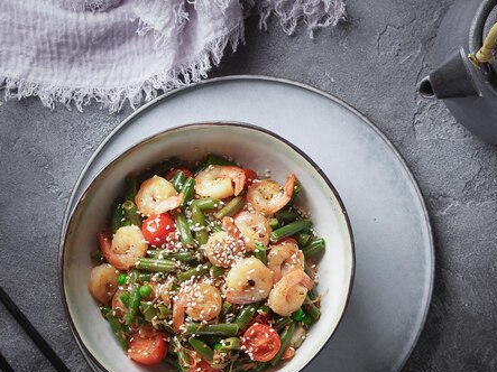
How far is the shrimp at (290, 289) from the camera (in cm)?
80.7
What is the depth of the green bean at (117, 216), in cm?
84.3
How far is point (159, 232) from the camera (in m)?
0.84
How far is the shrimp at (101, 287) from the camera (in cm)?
83.3
